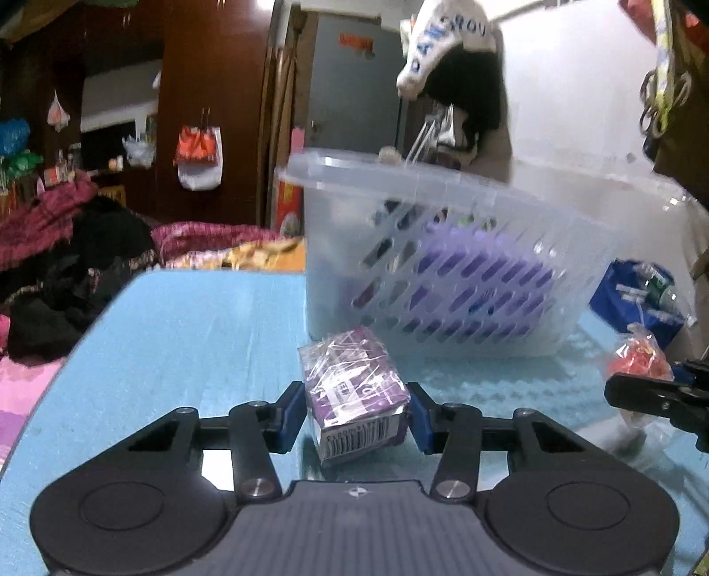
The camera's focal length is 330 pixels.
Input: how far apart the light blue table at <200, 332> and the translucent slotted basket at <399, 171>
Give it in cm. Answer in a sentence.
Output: The vector from the light blue table at <200, 332> to the translucent slotted basket at <399, 171> has a length of 18.0 centimeters.
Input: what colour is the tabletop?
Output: light blue
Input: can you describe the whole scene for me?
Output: a black gripper is holding a small plastic-wrapped box over a table, with a see-through slotted basket standing behind it. the room around it is cluttered, with piles of fabric on the left, bags hanging up and a tall dark reddish-brown cupboard in the background. part of another black gripper shows at the right edge.
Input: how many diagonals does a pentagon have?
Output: a pentagon has five diagonals.
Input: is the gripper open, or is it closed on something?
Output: closed on a small box
